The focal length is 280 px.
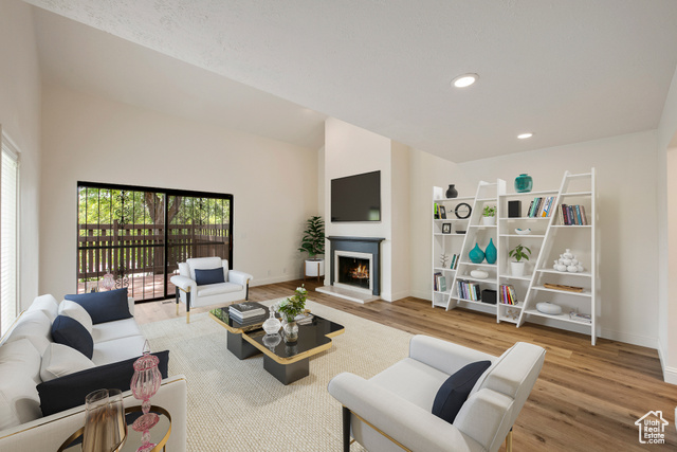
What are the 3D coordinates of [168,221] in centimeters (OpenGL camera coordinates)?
(-303, 8, -506)

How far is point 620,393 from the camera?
7.34 ft

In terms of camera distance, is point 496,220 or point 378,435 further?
point 496,220

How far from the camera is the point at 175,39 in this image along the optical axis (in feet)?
5.33

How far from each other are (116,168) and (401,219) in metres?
4.74

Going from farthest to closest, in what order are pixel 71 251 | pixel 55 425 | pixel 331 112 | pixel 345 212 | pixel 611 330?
pixel 345 212 > pixel 71 251 > pixel 611 330 > pixel 331 112 > pixel 55 425

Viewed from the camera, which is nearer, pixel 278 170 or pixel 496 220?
pixel 496 220

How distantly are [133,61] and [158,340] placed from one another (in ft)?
11.9

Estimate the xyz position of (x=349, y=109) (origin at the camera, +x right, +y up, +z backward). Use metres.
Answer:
(0.10, 1.05, -2.56)

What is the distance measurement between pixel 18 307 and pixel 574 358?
17.4 ft

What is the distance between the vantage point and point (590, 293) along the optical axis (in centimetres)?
322

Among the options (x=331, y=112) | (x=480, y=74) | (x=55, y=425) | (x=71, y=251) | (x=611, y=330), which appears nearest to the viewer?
(x=55, y=425)

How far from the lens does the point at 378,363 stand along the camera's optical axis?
2.67m

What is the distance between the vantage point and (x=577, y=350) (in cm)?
298

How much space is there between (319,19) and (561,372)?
11.0 ft

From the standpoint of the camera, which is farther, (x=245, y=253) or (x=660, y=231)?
(x=245, y=253)

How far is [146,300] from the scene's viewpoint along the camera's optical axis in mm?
4828

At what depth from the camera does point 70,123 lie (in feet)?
13.5

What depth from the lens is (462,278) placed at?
4.27 metres

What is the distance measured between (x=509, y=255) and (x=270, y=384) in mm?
3480

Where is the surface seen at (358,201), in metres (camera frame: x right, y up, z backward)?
(0.38, 0.47, -5.43)

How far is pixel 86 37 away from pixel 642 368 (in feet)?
22.5

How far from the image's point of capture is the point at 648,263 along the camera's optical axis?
309 centimetres
